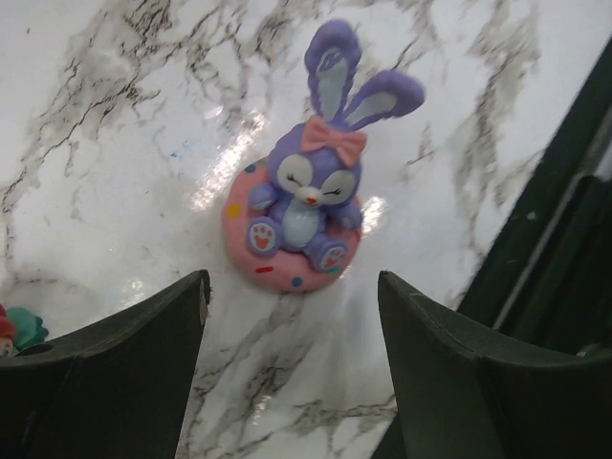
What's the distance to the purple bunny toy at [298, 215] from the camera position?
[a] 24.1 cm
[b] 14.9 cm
[b] 14.9 cm
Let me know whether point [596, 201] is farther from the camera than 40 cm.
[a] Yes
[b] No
[b] No
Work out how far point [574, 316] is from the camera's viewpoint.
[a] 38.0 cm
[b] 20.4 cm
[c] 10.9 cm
[b] 20.4 cm
